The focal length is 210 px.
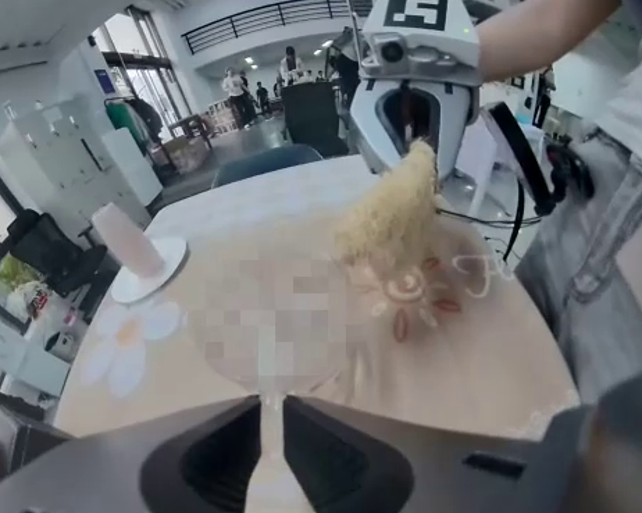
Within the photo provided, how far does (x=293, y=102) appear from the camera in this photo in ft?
5.53

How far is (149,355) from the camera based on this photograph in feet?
0.54

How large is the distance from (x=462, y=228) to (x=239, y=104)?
457.6 cm

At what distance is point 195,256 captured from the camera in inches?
11.24

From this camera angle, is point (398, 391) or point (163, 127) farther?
point (163, 127)

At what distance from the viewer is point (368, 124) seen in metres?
0.16

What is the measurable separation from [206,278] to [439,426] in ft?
0.95

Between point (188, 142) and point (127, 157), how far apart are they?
83.1 cm

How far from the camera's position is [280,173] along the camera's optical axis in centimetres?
48.0

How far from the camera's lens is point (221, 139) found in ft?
11.20

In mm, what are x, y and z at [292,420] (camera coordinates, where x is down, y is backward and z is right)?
(78, -81, -10)

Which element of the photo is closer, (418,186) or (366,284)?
(418,186)

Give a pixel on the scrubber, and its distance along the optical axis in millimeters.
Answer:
(391, 216), 121 millimeters

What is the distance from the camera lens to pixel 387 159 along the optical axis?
0.15m

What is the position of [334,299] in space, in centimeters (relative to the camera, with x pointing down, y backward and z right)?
(4.2, -20.6, 1.4)

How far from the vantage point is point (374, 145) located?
15.6 centimetres

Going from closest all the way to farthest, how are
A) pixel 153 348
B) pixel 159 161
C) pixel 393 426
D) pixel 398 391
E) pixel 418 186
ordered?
pixel 393 426, pixel 418 186, pixel 398 391, pixel 153 348, pixel 159 161

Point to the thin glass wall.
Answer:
[264,426]

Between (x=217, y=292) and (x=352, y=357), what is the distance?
16.9 centimetres
